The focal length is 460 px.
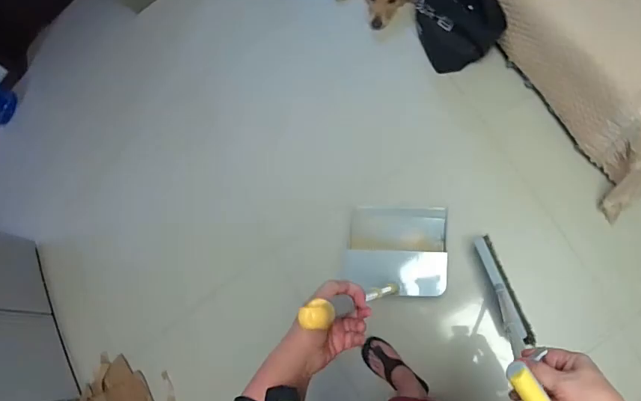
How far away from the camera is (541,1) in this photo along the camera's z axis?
1.09 meters

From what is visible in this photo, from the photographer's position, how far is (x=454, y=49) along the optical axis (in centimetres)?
139.5

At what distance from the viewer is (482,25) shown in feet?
4.22

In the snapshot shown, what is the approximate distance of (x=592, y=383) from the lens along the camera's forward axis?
346 millimetres

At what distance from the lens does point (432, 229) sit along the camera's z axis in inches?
46.12

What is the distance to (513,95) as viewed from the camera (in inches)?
53.35

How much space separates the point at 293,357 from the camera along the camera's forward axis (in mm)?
459
